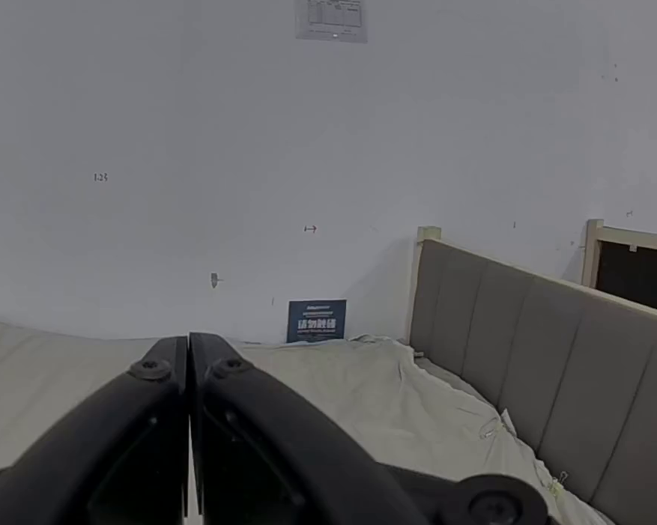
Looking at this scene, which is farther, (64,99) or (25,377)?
(64,99)

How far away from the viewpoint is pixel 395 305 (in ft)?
4.471

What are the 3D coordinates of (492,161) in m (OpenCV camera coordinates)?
(0.562, -0.302, 1.367)

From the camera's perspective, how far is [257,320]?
1247 millimetres

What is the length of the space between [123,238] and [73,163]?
0.853ft

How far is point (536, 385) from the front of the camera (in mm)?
723

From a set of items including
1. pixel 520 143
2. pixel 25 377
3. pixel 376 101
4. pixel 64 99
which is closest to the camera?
pixel 25 377

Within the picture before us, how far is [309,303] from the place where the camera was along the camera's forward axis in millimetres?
1281

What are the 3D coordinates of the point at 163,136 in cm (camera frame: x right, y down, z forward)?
(-44.5, -33.9, 106.2)

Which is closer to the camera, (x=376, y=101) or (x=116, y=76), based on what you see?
(x=116, y=76)

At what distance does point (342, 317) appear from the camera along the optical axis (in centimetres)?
132.0

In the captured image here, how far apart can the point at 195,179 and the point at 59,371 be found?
62.2cm

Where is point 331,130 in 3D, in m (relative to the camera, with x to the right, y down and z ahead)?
(0.017, -0.373, 1.192)

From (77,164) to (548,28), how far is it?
1.710m

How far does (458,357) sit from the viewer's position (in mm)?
982

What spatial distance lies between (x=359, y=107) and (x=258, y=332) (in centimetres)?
72.2

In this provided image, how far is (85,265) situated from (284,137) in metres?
0.681

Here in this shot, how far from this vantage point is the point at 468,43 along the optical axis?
1.267 metres

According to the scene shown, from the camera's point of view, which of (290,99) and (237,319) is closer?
(290,99)

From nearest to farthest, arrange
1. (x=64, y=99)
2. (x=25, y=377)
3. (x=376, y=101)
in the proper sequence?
1. (x=25, y=377)
2. (x=64, y=99)
3. (x=376, y=101)

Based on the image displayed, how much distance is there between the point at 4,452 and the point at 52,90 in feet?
3.144

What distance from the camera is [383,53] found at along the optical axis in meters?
1.190

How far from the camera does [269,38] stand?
108.5 cm
